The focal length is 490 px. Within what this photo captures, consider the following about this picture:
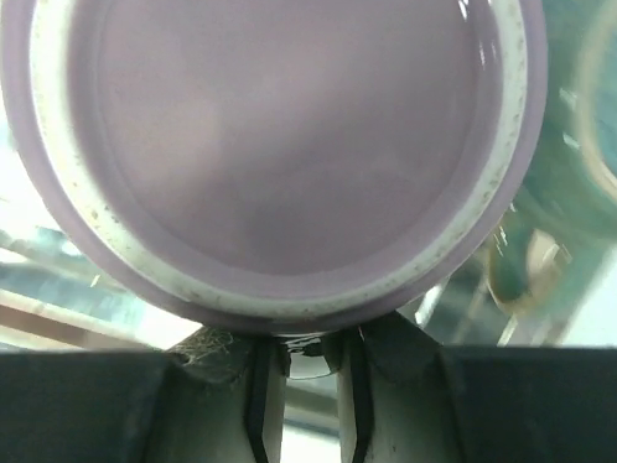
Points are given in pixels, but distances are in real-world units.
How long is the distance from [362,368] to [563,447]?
39 millimetres

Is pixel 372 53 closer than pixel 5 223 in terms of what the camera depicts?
Yes

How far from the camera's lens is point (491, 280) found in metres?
0.20

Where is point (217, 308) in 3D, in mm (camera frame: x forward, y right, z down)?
(89, -16, 14)

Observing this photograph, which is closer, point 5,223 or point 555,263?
point 555,263

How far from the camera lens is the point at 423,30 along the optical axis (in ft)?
0.27

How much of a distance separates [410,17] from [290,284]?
2.04 inches

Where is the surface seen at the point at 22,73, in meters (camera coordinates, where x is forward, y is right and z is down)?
(0.079, -0.046, -0.026)

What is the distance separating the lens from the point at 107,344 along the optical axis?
0.769 ft

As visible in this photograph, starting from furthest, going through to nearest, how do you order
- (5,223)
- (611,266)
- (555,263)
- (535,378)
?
(611,266) > (5,223) > (555,263) > (535,378)

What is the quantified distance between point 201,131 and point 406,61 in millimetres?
38

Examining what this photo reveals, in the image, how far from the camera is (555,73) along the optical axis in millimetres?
123

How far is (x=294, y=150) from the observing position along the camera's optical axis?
0.09 metres

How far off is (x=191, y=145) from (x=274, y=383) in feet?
0.14

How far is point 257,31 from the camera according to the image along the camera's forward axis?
8.2 cm

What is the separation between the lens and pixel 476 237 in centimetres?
9.2

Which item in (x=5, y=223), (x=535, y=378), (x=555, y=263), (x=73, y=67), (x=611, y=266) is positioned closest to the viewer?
(x=535, y=378)

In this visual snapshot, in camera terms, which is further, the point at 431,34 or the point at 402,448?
the point at 431,34

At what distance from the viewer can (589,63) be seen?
0.12m

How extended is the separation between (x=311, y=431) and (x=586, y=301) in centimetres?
15.6

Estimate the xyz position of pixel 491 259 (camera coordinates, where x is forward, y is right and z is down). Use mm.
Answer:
(203, 77, 12)

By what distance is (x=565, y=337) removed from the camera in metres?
0.25
